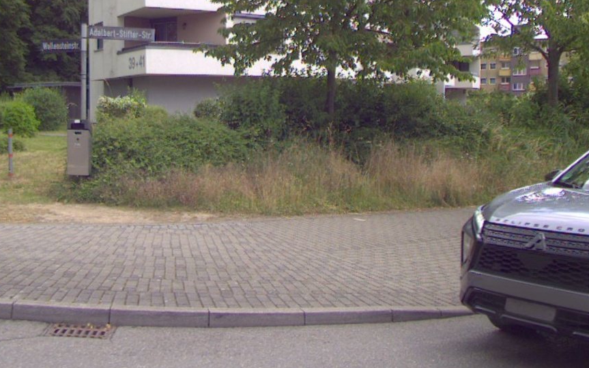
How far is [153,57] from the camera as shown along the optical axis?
2834 centimetres

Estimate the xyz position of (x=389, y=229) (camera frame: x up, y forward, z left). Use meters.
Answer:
(-0.58, 9.43, -1.24)

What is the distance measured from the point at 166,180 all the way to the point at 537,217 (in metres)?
6.26

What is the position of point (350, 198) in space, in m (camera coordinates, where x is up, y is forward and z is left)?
(-0.21, 11.33, -0.88)

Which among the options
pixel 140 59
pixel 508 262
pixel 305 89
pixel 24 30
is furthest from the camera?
pixel 24 30

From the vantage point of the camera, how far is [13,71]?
53.0m

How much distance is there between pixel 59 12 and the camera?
5724 centimetres

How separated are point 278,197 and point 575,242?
6010 millimetres

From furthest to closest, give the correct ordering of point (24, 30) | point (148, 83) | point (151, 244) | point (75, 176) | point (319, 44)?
point (24, 30)
point (148, 83)
point (319, 44)
point (75, 176)
point (151, 244)

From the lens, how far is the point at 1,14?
50.5 meters

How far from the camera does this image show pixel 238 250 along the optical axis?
293 inches

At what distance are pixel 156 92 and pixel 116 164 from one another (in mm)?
20674

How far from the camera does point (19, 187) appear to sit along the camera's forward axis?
1091 centimetres

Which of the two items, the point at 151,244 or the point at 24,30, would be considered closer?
the point at 151,244

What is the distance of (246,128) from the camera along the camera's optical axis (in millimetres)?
11897

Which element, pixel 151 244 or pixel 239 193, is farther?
pixel 239 193

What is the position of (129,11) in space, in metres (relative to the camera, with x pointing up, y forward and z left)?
(7.88, 30.85, 7.84)

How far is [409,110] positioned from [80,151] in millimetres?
7214

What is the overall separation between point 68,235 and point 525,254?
482 centimetres

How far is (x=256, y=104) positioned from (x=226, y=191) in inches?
94.3

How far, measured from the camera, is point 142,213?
9.12m

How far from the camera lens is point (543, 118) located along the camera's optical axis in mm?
17510

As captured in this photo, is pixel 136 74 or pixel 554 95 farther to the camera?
pixel 136 74
